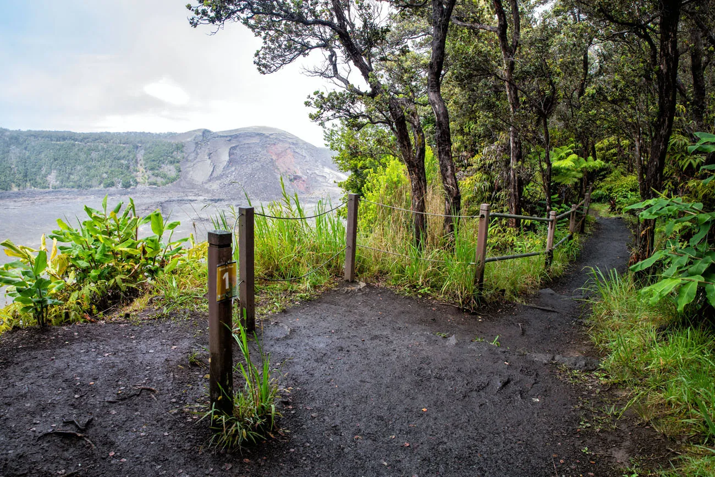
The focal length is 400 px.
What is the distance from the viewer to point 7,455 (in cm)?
167

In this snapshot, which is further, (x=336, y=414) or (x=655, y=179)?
(x=655, y=179)

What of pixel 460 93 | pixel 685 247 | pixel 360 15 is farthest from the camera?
pixel 460 93

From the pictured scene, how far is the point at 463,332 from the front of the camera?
3.64m

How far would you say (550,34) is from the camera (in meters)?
6.54

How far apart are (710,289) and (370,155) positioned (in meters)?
4.79

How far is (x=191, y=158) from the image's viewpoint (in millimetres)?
8398

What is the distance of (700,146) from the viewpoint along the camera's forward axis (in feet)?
8.39

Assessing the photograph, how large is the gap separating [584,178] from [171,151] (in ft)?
33.8

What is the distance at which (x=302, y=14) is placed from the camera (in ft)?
16.8

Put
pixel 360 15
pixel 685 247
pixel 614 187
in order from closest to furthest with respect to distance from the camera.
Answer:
pixel 685 247 < pixel 360 15 < pixel 614 187

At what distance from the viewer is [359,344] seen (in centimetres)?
325

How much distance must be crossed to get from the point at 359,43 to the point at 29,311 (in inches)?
187

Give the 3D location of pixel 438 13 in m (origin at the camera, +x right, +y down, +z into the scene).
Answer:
(1.02, -2.84, 5.07)

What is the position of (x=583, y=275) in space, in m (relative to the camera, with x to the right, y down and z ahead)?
(3.49, 0.58, 6.21)

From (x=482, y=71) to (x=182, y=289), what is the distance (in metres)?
5.64

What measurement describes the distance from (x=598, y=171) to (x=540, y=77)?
10017 mm

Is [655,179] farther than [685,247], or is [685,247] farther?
[655,179]

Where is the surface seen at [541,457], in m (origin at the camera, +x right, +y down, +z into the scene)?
(0.94, 1.12, 2.06)

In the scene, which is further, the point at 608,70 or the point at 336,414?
the point at 608,70

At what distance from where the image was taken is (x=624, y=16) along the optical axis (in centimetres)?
484

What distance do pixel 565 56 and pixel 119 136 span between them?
7649 millimetres

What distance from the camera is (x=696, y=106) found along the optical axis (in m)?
5.61
